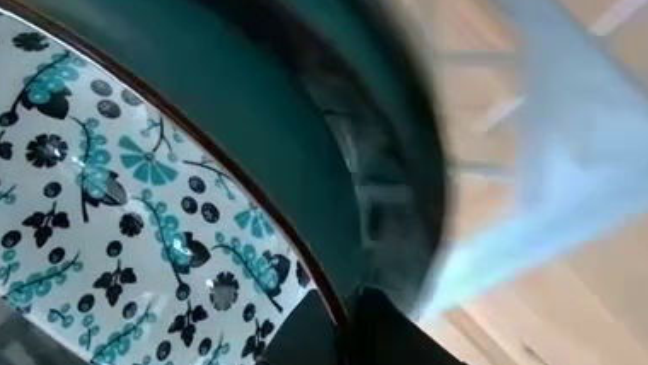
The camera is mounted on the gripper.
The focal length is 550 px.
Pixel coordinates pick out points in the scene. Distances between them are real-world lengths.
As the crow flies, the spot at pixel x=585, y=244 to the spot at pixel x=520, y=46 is 12.3 centimeters.
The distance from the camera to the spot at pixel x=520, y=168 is 31.8 centimeters.
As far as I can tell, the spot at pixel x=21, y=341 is 249.3 centimeters from the camera.
